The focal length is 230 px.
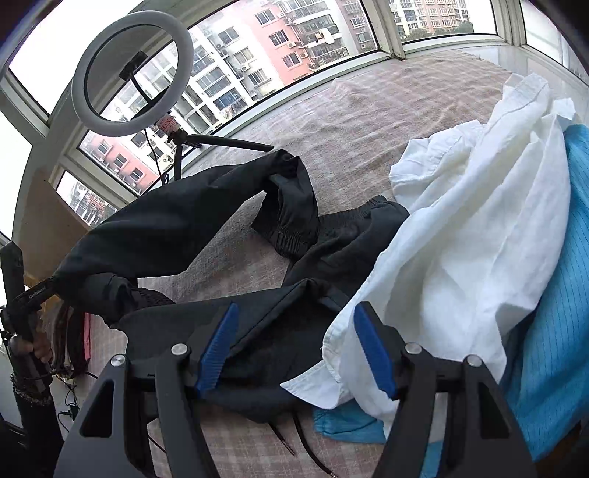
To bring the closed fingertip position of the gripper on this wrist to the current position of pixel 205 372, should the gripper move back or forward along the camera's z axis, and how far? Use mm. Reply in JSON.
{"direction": "back", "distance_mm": 63}

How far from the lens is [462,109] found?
24.2 centimetres

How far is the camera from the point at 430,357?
0.065 m

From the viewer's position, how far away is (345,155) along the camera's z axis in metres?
0.299

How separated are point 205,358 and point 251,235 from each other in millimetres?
244

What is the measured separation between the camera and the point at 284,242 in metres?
0.256

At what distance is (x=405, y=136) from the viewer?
0.881ft

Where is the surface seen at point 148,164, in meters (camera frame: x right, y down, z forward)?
(-0.411, -0.227, 0.507)

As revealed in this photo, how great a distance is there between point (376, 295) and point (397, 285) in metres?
0.014

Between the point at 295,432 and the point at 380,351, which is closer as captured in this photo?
the point at 380,351

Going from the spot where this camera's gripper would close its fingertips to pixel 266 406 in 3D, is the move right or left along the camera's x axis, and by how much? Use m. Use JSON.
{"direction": "left", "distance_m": 0.027}

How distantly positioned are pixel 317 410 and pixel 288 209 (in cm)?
21.0

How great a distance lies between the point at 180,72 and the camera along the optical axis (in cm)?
25.5

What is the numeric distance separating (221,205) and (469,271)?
0.255 metres

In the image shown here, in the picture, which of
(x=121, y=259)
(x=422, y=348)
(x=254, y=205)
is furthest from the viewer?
(x=254, y=205)

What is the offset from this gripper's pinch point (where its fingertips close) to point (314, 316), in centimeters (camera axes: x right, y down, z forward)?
(1.6, 2.7, 6.5)

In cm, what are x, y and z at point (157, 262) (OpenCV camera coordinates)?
(-17.5, 2.3, 24.9)

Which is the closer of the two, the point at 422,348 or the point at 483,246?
the point at 422,348

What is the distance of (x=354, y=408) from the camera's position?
0.497 feet

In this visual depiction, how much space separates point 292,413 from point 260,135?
478mm

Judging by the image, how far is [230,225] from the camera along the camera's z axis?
1.103 feet

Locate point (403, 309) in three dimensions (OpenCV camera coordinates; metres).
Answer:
(0.064, 0.038, 0.120)

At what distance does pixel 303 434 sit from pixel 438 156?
1.048 ft

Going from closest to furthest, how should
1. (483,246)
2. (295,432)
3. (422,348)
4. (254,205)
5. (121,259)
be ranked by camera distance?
(422,348)
(483,246)
(295,432)
(121,259)
(254,205)

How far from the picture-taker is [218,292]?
0.288 metres

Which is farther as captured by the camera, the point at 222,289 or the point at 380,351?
the point at 222,289

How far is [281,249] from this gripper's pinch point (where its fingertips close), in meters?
0.135
